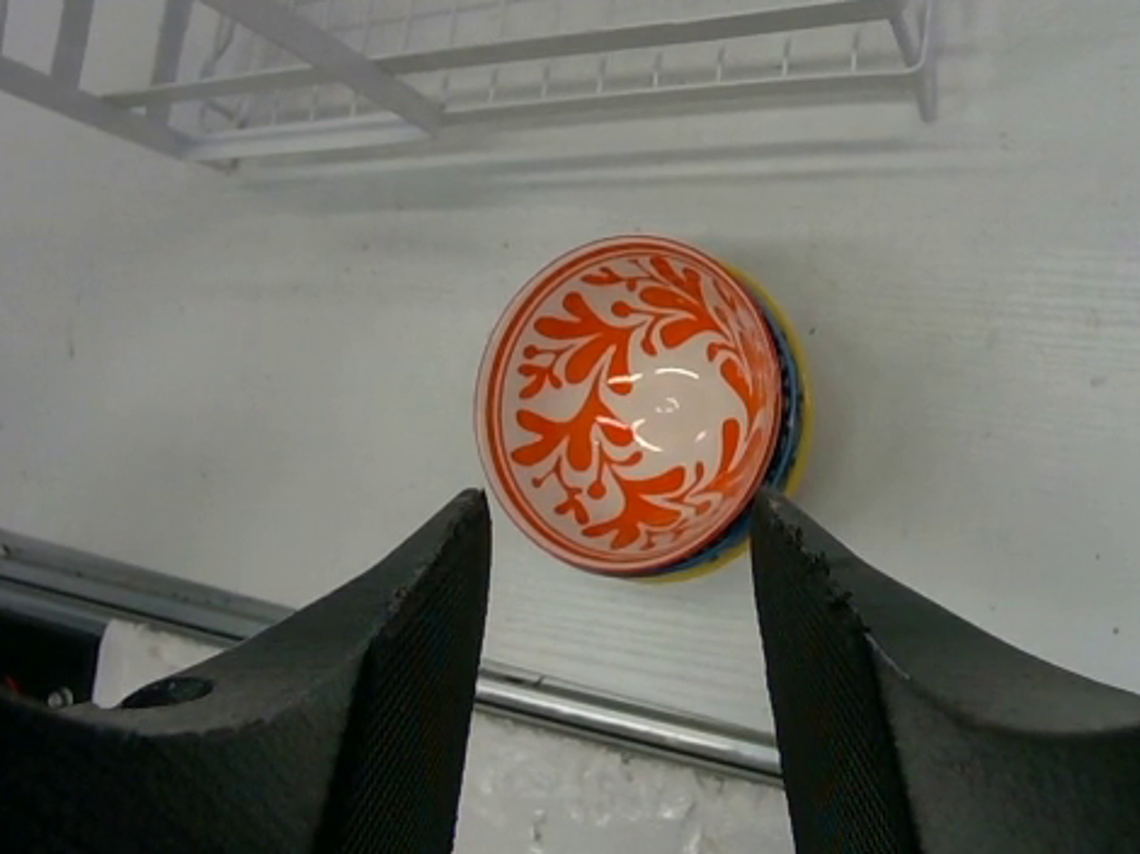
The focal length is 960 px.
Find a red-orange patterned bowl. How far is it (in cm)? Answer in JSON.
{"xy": [629, 384], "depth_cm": 36.9}
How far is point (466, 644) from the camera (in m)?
0.124
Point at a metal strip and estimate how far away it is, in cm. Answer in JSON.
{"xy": [69, 585], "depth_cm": 54.2}
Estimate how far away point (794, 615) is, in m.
0.109
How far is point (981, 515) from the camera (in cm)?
34.7
